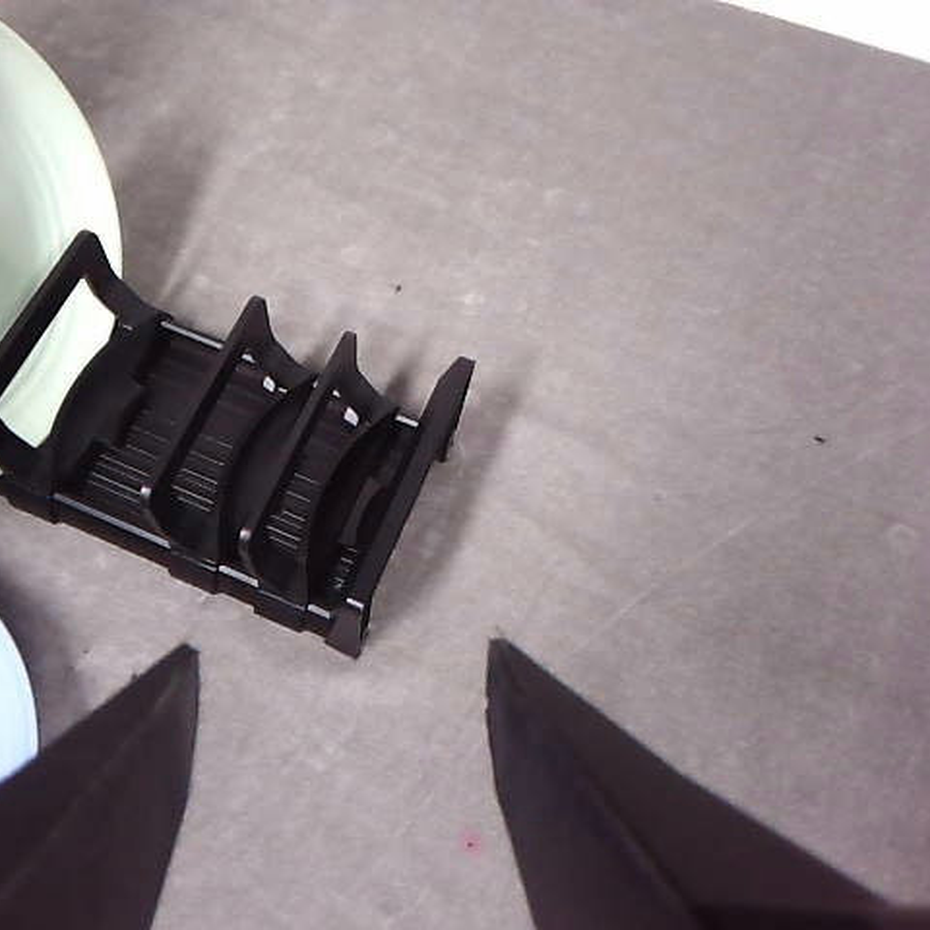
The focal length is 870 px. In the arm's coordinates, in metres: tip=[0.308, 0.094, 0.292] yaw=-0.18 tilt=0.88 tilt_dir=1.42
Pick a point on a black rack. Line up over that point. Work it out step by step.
Black rack: at (245, 469)
Where the gripper would land: (361, 854)
Offset right in the image ≈ -0.049 m
Offset up in the image ≈ 0.147 m
Image right, in the arm's axes = (cos(yaw), sin(yaw)) = (cos(-0.18), sin(-0.18)) = (0.984, -0.179)
Image up, in the arm's axes = (-sin(yaw), cos(yaw)) = (0.179, 0.984)
Move = offset right × image right + offset up × image up = -0.049 × (0.984, -0.179) + 0.147 × (0.179, 0.984) = (-0.022, 0.153) m
New position = tip + move = (0.308, 0.094) + (-0.022, 0.153) = (0.286, 0.247) m
Distance to move = √((-0.022)² + 0.153²) = 0.155 m
Lined up already (within 0.02 m)? 0.155 ≥ 0.02, so no
